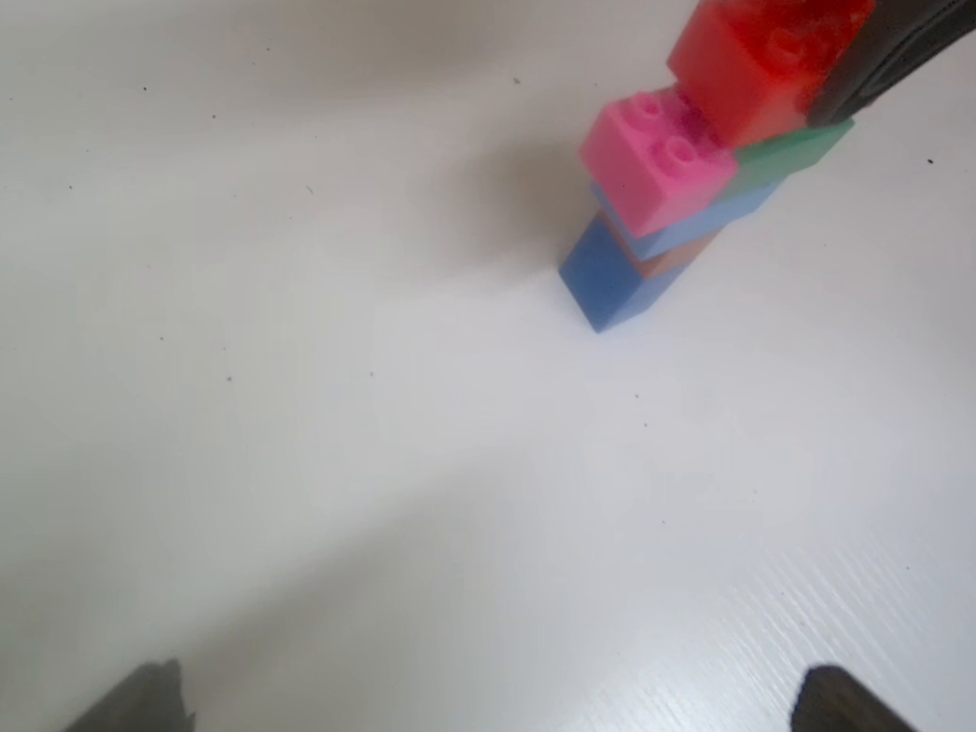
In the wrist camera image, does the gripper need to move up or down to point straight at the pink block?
Up.

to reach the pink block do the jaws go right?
Yep.

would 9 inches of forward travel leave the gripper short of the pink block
Nope.

